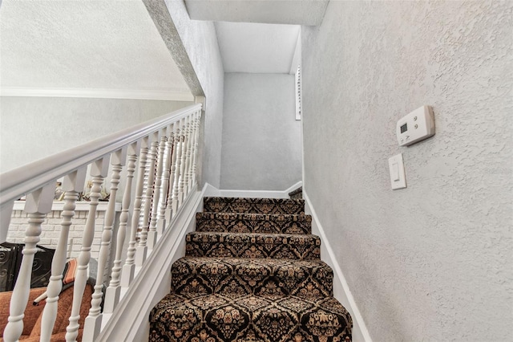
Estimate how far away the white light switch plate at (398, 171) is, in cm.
85.2
